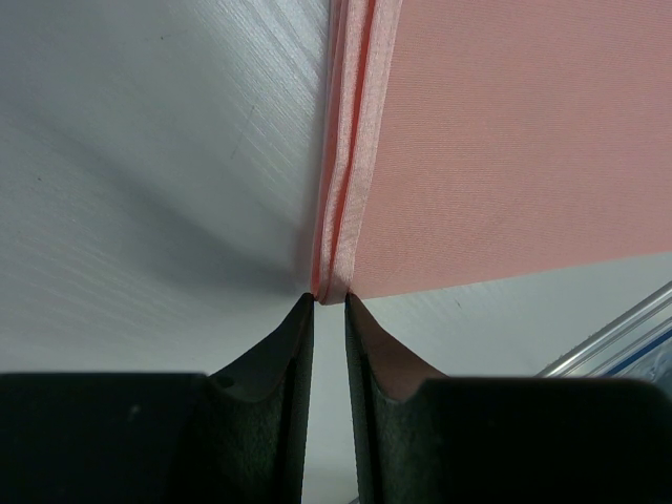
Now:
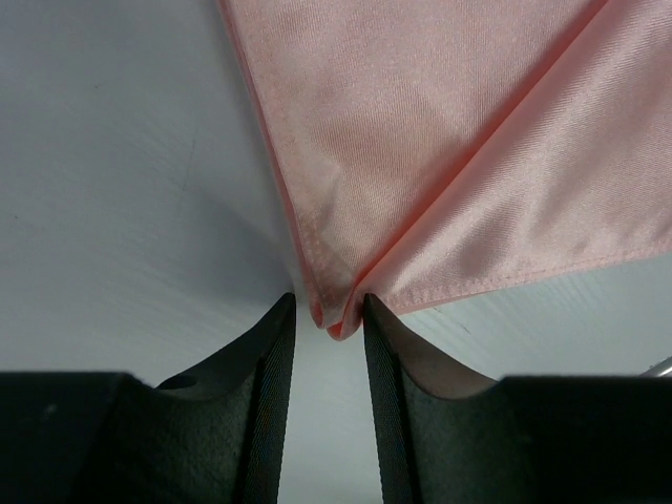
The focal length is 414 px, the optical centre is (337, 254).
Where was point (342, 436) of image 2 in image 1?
[333, 412]
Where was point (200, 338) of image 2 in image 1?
[217, 316]
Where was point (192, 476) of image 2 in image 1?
on the gripper
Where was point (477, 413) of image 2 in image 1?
on the gripper
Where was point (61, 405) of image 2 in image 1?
on the gripper
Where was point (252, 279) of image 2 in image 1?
[281, 254]
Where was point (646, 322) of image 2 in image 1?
[593, 297]
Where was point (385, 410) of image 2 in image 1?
on the gripper
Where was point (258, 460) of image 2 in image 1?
on the gripper
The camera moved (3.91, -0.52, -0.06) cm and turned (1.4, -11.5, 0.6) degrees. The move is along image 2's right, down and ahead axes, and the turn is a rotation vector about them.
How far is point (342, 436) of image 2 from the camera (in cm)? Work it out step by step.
Match in image 1: (333, 412)
Lens distortion: small
Corrected for the turn = (333, 412) rotated by (-1.4, 11.5, -0.6) degrees = (419, 426)
Shift in x = 419 - 342 = 77 px
Pixels from centre = 419 - 337 = 82 px
Depth = (focal length * move right - pixels from centre * move ahead) / shift = (414 * 3.91 - 82 * (-0.06)) / 77 = (1618.74 - (-4.92)) / 77 = 1623.66 / 77 = 21.1 cm
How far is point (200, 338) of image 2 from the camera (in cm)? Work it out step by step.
Match in image 1: (217, 316)
Lens distortion: small
Corrected for the turn = (217, 316) rotated by (-1.4, 11.5, -0.6) degrees = (304, 325)
Shift in x = 304 - 200 = 104 px
Pixels from centre = 304 - 337 = -33 px
Depth = (focal length * move right - pixels from centre * move ahead) / shift = (414 * 3.91 - (-33) * (-0.06)) / 104 = (1618.74 - 1.98) / 104 = 1616.76 / 104 = 15.5 cm
